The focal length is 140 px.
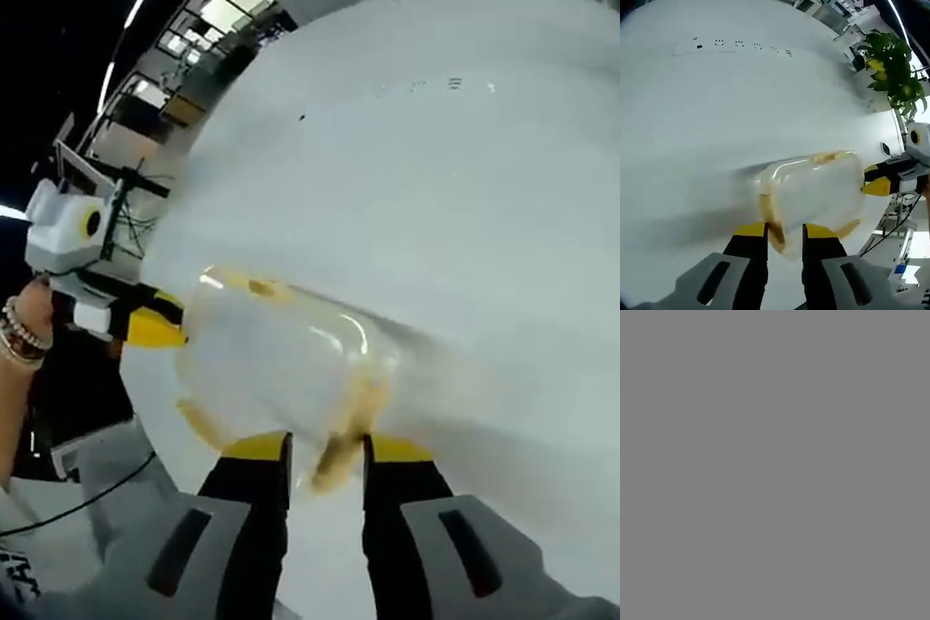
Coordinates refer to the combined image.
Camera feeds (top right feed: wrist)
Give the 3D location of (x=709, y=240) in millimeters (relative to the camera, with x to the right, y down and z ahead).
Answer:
(-89, 110, 138)

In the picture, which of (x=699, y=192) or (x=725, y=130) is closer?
(x=699, y=192)

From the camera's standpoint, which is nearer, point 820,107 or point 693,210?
point 693,210

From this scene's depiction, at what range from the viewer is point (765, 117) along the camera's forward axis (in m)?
0.213

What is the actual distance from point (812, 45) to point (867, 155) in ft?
1.424

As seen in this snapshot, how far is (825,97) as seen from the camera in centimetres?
30.9

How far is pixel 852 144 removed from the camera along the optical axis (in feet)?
1.087

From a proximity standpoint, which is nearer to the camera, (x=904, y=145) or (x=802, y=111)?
(x=802, y=111)

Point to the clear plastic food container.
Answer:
(814, 187)

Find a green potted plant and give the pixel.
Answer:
[893, 71]

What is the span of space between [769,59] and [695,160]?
0.243 metres

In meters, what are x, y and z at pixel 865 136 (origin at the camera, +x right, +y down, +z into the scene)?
(0.313, -0.067, 0.396)

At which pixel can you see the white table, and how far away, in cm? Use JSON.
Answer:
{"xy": [672, 123], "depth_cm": 14.2}

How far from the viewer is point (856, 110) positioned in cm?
39.7

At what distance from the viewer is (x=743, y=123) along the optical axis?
7.59 inches

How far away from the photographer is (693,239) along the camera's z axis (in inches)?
5.05

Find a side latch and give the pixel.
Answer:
[847,227]

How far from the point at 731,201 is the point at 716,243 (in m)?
0.066

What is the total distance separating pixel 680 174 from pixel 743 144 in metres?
0.096

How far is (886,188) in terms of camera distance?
0.149 meters

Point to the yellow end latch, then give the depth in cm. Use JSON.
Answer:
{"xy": [773, 227], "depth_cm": 11.4}

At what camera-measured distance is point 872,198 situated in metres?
0.363
